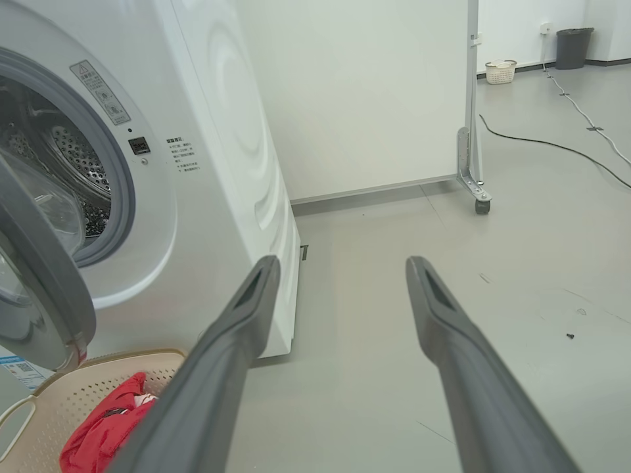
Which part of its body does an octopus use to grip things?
An octopus grips things with the suckers on its arms.
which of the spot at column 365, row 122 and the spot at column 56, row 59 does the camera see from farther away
The spot at column 365, row 122
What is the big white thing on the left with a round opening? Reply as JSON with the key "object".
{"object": "washing machine"}
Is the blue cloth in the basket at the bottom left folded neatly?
The cloth in that basket is red, not blue, and it looks bunched up rather than neatly folded.
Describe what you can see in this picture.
Two grey gripper fingers reach over a grey floor beside an open front-loading washing machine and a beige basket holding red cloth, with a white panel on a wheeled stand, cables and a dark bin farther back.
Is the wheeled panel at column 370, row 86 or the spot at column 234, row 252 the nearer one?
The spot at column 234, row 252
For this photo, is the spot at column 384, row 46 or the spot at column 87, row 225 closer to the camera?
The spot at column 87, row 225
